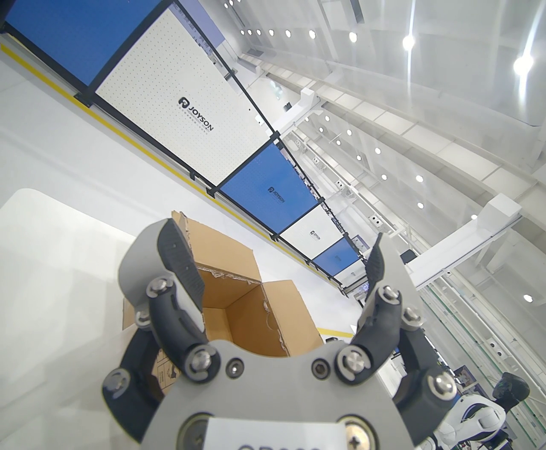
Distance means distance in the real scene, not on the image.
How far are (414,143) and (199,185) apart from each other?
314.95 inches

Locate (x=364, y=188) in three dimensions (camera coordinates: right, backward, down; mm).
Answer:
(3888, -9205, -1651)

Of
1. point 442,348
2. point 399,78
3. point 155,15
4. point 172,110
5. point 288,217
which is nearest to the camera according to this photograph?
point 155,15

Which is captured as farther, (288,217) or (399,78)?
(399,78)

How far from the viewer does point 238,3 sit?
737.8 centimetres

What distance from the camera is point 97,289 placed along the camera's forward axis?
1.259 ft

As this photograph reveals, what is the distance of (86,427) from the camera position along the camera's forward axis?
0.251m

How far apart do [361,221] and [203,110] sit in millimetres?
7898

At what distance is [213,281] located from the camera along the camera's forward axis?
49.6 centimetres

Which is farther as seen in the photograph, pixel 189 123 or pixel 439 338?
pixel 439 338

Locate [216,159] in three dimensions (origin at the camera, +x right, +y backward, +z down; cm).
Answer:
(-74.9, -244.2, -80.3)

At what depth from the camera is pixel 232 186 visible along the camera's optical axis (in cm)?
277.3

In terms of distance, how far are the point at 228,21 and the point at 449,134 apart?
9.454 metres

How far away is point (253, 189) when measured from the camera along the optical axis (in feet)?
9.580

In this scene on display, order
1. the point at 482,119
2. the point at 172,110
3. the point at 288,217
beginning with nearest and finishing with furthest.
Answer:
the point at 172,110 < the point at 288,217 < the point at 482,119

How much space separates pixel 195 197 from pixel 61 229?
2015mm

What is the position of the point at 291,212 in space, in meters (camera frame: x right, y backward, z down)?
(0.218, -3.488, -0.214)

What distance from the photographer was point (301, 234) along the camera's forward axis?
3989 mm

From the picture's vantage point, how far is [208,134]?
2.229 metres

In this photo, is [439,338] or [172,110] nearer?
[172,110]

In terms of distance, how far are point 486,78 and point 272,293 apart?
27.127 feet

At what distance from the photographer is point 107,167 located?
146.2 cm

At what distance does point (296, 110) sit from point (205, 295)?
8.952 metres
